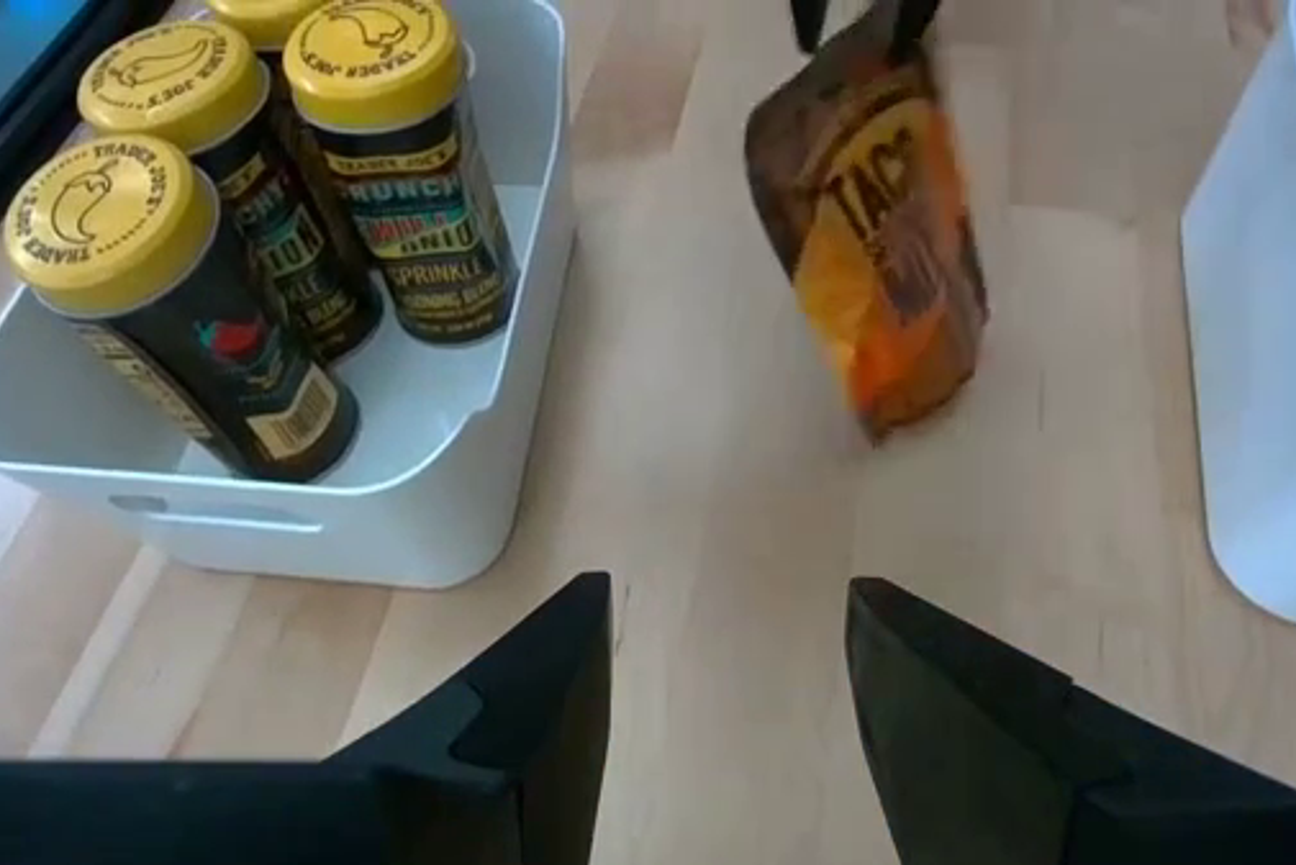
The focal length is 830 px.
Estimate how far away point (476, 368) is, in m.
0.303
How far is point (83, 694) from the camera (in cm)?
25.8
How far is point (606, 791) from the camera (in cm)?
23.3
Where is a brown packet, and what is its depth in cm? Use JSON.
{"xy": [850, 150], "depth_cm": 21.7}
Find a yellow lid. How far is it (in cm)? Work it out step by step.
Position in the image: (109, 222)
Opposite edges: (40, 294), (180, 154)
Apparent span = √((180 − 40)² + (294 − 154)²) = 198 px
True span ≈ 4.7 cm
Depth = focal length × true span / apparent span = 830 × 4.7 / 198 = 19.7 cm
